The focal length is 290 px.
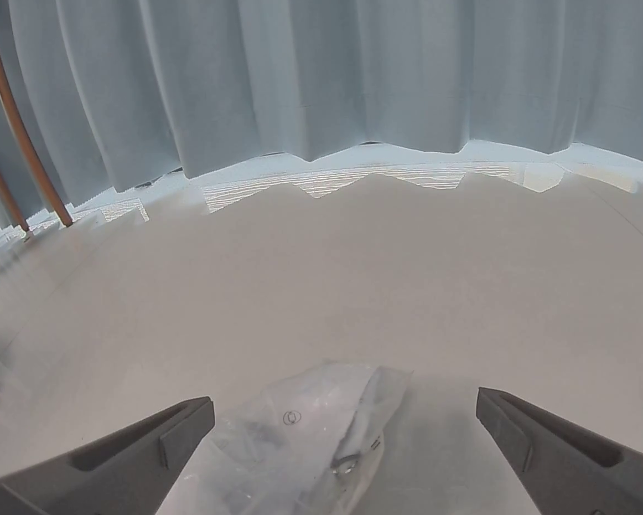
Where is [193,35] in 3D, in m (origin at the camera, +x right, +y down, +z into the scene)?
(-0.215, -0.361, 0.379)

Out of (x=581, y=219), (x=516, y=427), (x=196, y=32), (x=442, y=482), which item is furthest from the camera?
(x=196, y=32)

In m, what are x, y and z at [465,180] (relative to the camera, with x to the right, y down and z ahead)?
(0.214, -0.117, 0.391)

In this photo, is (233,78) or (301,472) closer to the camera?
(301,472)

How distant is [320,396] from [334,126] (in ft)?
1.44

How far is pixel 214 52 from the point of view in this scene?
0.41 meters

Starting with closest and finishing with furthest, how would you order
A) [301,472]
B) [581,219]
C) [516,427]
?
[516,427] → [301,472] → [581,219]

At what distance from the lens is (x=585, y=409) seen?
4.58 inches

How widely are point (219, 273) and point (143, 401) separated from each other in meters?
0.15

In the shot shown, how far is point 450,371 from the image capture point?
0.540 ft

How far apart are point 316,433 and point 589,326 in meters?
0.21

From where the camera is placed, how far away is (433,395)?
155mm

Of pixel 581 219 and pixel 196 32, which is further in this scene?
pixel 196 32

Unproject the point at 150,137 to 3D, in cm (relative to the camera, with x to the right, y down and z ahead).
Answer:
(-35.8, -24.6, 52.4)

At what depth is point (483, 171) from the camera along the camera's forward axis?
0.41 meters

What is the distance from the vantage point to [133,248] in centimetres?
39.6

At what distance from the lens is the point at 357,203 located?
1.240 ft

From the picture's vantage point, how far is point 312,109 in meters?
0.42

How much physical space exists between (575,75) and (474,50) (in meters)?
0.17

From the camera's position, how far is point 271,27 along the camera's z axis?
1.219 ft

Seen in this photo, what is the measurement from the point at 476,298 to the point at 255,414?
0.18 m

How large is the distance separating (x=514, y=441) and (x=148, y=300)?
328 mm

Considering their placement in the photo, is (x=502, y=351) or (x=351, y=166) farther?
(x=351, y=166)
